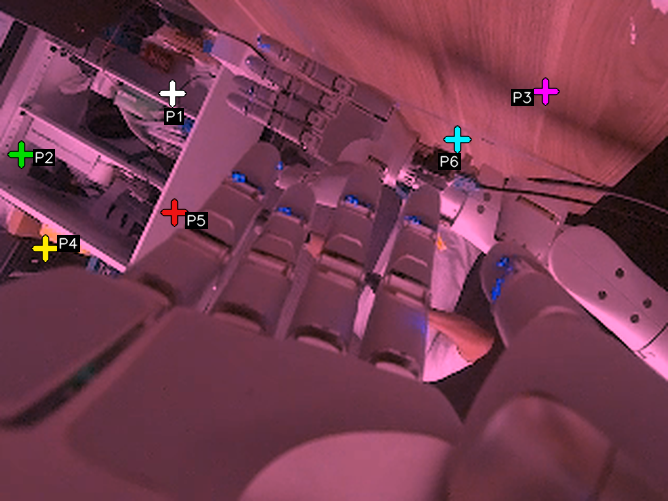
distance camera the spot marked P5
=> 1.92 metres
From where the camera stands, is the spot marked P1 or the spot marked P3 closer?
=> The spot marked P3
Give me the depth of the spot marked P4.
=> 2.22 metres
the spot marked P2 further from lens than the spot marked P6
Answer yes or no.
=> Yes
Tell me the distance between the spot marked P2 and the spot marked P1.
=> 0.73 metres
